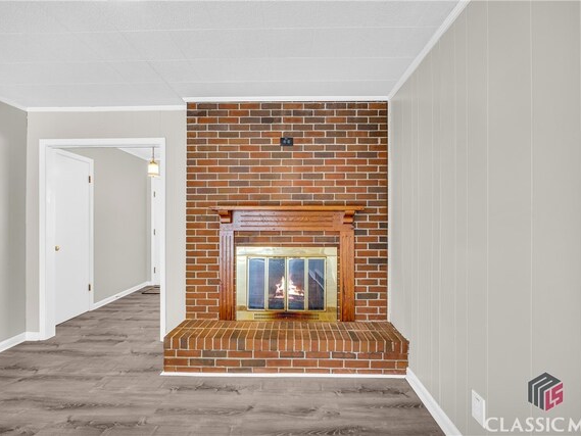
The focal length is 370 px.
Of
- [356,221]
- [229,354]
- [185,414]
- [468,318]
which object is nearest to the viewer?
[468,318]

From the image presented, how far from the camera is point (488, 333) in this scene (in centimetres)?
162

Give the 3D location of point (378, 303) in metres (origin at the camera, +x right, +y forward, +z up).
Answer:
(0.78, 3.27, -0.76)

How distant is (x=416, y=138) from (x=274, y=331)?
1.81 metres

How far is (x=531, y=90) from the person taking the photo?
133 centimetres

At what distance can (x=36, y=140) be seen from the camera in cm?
354

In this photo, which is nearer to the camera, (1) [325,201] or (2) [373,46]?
(2) [373,46]

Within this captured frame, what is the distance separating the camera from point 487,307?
1627 mm

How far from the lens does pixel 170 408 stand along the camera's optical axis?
2.29 meters

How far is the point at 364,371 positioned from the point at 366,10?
2405mm

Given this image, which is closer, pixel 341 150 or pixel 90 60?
pixel 90 60

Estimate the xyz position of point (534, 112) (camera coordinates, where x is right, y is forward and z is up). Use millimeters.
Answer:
(867, 1314, 374)

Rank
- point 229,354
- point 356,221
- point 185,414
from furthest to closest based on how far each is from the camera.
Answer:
1. point 356,221
2. point 229,354
3. point 185,414

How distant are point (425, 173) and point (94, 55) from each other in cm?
233

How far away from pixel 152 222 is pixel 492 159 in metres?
6.07

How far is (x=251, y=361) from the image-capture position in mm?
2769

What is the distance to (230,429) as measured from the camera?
2067 mm

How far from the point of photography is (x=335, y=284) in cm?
328

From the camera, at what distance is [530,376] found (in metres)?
1.35

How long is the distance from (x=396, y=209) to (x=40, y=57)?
2829 millimetres

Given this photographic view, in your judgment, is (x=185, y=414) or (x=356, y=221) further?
(x=356, y=221)

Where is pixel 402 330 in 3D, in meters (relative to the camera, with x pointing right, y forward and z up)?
(0.88, 2.88, -0.88)

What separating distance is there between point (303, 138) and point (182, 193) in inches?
48.8
